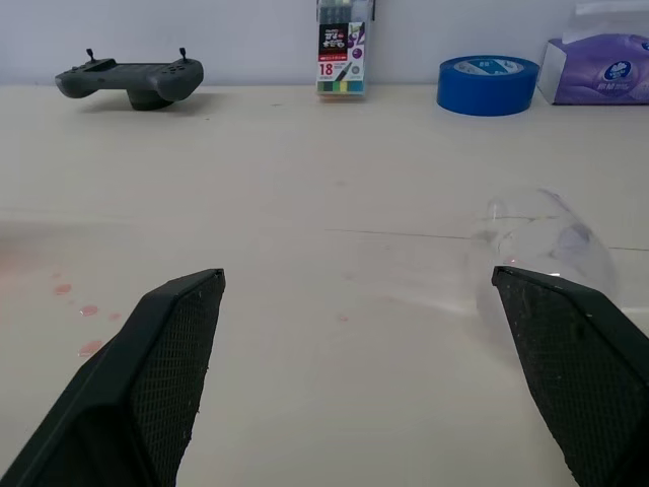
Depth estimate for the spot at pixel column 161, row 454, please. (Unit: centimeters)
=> 6.4
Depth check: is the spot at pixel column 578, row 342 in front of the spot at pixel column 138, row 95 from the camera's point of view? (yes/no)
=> yes
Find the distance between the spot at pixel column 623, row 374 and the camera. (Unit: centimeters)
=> 6.1
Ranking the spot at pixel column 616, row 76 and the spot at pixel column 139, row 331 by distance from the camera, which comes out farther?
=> spot at pixel column 616, row 76
